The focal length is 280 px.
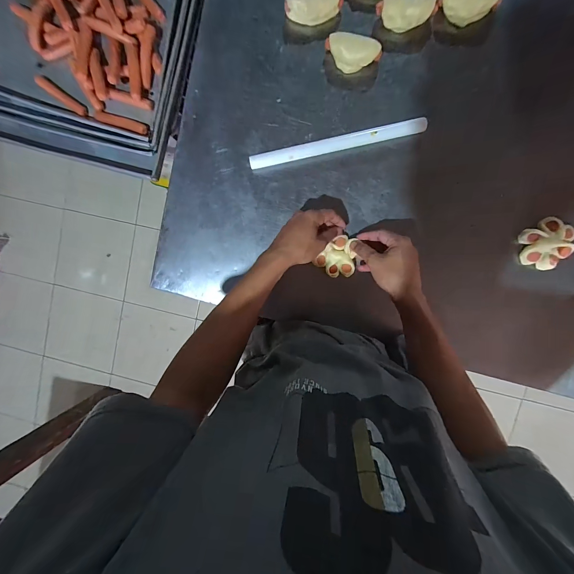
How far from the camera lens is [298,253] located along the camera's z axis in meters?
0.405

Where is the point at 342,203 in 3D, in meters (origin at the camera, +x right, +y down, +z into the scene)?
(0.099, -0.149, 0.501)

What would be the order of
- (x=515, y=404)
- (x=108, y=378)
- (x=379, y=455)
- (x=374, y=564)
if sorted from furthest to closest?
(x=108, y=378), (x=515, y=404), (x=379, y=455), (x=374, y=564)

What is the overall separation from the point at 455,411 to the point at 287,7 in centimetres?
65.8

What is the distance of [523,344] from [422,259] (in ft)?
0.721

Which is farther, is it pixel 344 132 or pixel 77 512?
pixel 344 132

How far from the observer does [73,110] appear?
50.4cm

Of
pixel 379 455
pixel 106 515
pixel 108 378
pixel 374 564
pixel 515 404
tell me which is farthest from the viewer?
pixel 108 378

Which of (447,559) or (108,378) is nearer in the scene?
(447,559)

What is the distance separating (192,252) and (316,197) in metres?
0.252

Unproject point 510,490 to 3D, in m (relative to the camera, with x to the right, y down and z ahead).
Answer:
(0.211, 0.193, 0.267)

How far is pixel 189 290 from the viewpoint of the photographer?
21.26 inches

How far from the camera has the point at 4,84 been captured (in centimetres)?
52.3

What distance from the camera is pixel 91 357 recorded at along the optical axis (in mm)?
1456

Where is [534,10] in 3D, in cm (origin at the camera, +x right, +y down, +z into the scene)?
(38.9, -43.5, 44.4)

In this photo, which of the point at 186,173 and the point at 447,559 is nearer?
the point at 447,559

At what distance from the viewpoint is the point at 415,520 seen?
19.0cm

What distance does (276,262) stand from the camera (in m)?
0.394

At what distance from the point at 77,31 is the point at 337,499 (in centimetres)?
75.5

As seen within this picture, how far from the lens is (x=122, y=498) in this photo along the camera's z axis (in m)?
0.202

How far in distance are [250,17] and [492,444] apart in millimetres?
725

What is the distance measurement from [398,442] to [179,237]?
1.552 feet

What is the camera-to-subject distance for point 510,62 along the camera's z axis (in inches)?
18.03
